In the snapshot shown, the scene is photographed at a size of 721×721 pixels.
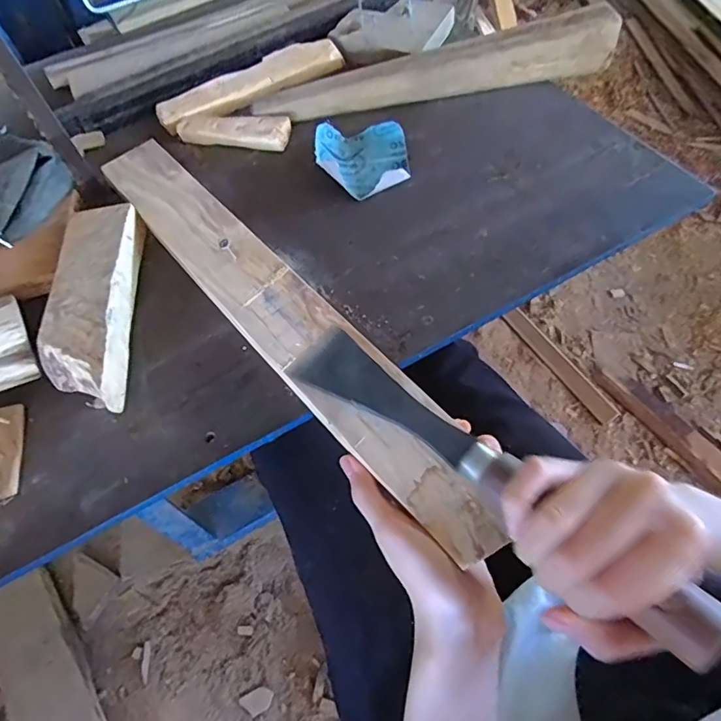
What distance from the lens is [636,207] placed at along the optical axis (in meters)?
0.428

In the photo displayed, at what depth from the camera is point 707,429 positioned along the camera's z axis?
1.109m

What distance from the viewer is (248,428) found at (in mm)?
357

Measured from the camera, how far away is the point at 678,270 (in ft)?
4.452

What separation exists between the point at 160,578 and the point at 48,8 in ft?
3.313

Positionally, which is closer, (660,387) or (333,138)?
(333,138)

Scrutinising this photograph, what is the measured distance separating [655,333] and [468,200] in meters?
1.024

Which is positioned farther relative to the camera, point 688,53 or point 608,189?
point 688,53

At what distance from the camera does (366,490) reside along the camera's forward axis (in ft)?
1.015

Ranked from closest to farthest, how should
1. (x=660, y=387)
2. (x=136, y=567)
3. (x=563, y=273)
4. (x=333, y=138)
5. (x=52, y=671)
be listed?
(x=563, y=273) → (x=333, y=138) → (x=52, y=671) → (x=136, y=567) → (x=660, y=387)

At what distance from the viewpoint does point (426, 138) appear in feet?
1.656

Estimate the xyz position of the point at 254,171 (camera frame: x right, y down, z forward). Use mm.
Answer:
(-103, -184, 505)

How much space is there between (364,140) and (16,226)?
32.3 cm

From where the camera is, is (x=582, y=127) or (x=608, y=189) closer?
(x=608, y=189)

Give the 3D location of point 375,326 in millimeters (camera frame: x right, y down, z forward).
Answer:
(11, -26, 392)

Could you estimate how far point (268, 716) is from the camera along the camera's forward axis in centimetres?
89.5

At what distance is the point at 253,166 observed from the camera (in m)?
0.509

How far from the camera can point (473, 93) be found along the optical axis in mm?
526

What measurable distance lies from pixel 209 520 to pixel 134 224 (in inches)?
28.58

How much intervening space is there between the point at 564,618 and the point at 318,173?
0.406 metres

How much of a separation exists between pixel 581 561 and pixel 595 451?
0.974m

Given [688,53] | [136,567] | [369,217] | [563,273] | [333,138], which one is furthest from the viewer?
[688,53]

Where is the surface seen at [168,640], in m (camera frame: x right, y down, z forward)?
(-0.357, 0.522, 0.964)
